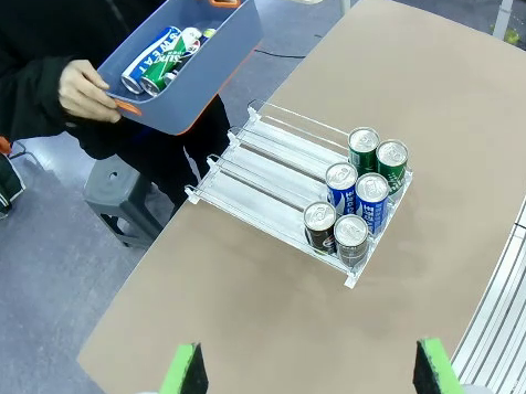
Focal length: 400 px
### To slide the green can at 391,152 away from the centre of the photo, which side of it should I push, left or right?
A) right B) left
B

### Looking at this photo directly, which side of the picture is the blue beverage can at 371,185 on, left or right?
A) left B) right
B

